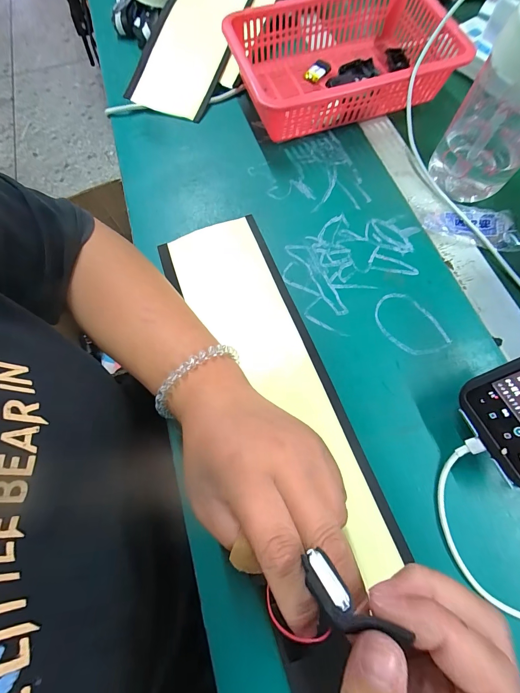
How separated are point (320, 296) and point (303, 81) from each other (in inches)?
12.52

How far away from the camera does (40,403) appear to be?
0.585 ft

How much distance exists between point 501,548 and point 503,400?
0.108m

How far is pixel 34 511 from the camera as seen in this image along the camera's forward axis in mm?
173

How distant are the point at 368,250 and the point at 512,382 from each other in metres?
0.170

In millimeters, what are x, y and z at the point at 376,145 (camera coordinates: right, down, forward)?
(143, -248, 364)

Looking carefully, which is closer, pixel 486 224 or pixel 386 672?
pixel 386 672

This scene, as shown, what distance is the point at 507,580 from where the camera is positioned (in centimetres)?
22.7

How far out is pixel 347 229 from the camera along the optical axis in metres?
0.323

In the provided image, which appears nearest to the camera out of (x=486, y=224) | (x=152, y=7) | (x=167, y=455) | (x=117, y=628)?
(x=117, y=628)

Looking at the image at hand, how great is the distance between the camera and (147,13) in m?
0.406

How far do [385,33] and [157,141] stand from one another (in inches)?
14.03

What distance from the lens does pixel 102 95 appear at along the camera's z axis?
1455mm

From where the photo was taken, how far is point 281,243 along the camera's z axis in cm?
32.0

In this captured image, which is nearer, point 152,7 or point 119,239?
point 119,239

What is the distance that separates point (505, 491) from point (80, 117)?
2.030m

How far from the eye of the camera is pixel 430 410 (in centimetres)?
26.3

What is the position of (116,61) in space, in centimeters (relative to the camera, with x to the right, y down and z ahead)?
(-22.2, -44.3, 44.8)

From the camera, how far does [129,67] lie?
432mm

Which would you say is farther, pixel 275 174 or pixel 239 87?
pixel 239 87

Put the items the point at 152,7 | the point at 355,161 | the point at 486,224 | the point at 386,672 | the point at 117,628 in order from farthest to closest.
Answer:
1. the point at 152,7
2. the point at 355,161
3. the point at 486,224
4. the point at 117,628
5. the point at 386,672

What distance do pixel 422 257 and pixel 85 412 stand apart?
33.0cm

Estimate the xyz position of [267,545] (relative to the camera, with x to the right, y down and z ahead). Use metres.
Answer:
(0.003, 0.080, 0.130)
